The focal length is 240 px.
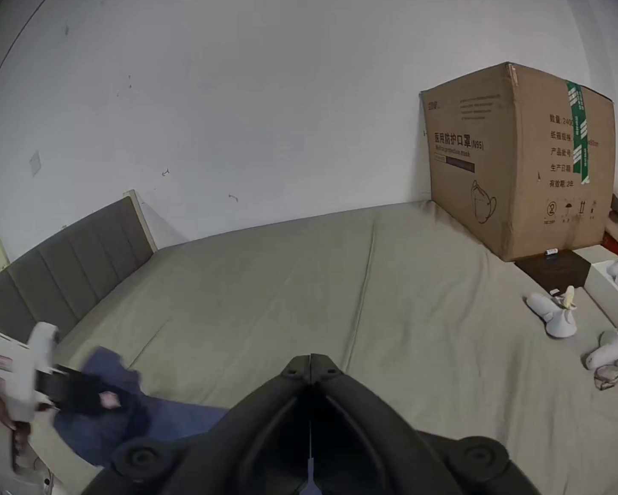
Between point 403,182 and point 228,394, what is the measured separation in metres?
1.058

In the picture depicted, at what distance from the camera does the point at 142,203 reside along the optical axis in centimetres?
115.9

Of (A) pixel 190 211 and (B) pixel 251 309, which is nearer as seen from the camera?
(B) pixel 251 309

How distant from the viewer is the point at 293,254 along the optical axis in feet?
2.591

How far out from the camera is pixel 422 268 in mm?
571

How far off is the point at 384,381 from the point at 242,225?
3.360 feet

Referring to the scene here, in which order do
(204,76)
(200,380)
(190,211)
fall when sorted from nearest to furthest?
(200,380)
(204,76)
(190,211)

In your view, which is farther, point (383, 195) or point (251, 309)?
point (383, 195)

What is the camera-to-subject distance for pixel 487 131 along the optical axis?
492mm

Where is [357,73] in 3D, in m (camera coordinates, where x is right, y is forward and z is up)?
(0.208, 0.854, 0.740)

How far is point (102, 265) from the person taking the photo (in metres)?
0.847

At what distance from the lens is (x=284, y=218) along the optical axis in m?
1.161

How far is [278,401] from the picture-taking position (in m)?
0.072

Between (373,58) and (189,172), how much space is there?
1.005 meters

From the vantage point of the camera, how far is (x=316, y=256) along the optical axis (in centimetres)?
74.3

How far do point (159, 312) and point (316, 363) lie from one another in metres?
0.706

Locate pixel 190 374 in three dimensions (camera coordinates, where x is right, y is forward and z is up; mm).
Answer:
(-232, 393, -246)

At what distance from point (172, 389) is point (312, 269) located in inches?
18.30

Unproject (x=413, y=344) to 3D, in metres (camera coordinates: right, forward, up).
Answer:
(0.180, 0.373, -0.166)

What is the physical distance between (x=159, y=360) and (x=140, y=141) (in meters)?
1.145

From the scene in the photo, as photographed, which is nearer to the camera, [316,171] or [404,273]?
[404,273]

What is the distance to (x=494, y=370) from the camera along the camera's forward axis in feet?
0.902

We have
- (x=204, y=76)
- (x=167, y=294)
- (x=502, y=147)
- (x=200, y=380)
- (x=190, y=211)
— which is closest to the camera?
(x=200, y=380)
